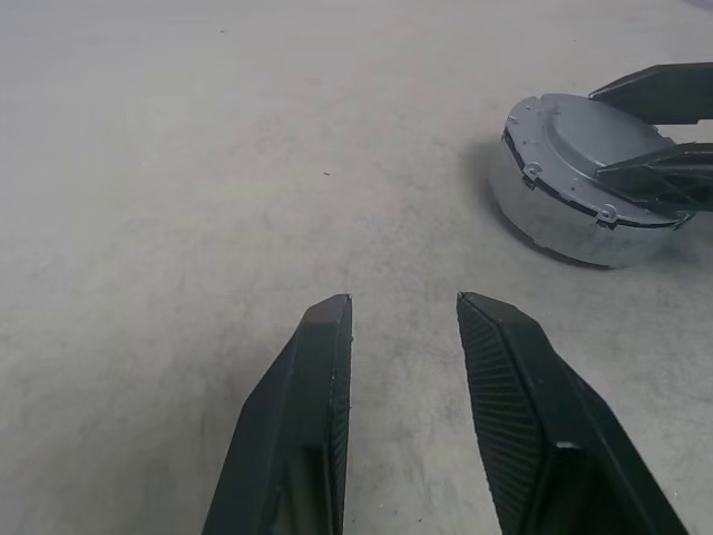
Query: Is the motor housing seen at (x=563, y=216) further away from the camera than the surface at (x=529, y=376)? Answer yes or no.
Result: Yes
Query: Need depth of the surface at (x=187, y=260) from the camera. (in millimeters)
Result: Maybe 167 millimeters.
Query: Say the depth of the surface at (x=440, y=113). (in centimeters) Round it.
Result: Maybe 26 centimeters.
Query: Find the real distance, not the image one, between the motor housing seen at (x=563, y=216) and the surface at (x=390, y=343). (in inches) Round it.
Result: Best guess: 3 inches.
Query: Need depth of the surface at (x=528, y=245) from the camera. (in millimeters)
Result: Around 198 millimeters.
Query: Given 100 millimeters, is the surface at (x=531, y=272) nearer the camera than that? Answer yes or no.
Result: No
